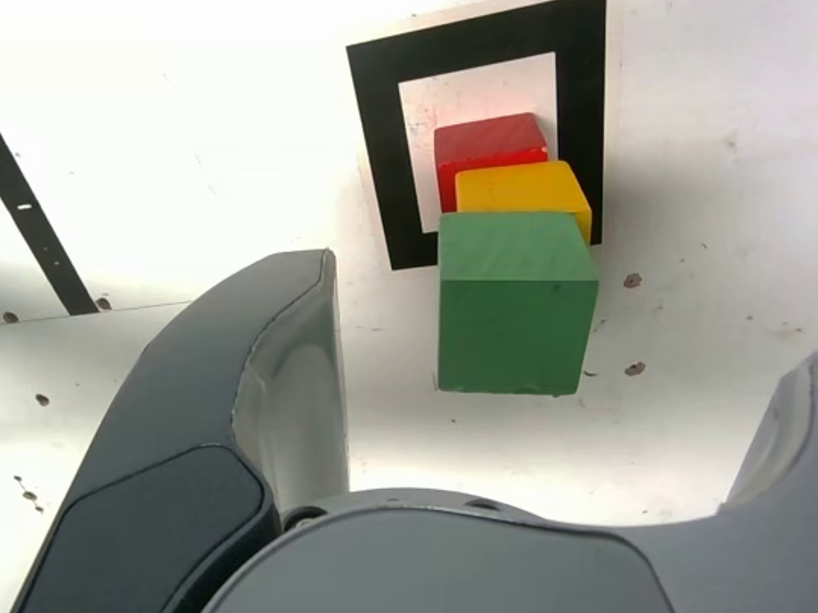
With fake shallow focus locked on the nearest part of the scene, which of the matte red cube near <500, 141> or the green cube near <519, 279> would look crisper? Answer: the green cube
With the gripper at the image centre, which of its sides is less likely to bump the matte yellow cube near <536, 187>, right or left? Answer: left
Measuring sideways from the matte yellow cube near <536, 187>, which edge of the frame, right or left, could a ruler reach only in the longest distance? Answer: left
